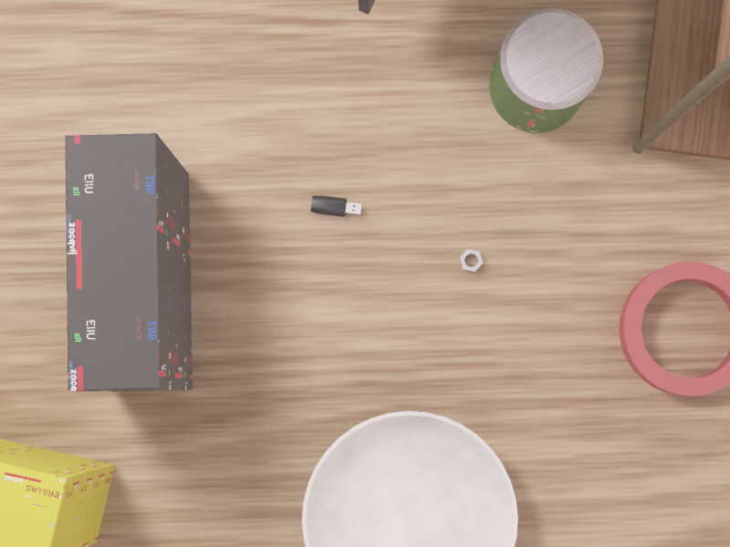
direct distance the nut near (476, 255)–the point at (290, 479)	0.22 m
camera-to-can near (545, 69) distance	1.13 m
the nut near (476, 255) z-depth	1.22 m
camera range gap the point at (290, 479) over the box near (127, 264)	0.18 m
camera range to the point at (119, 261)	1.03 m
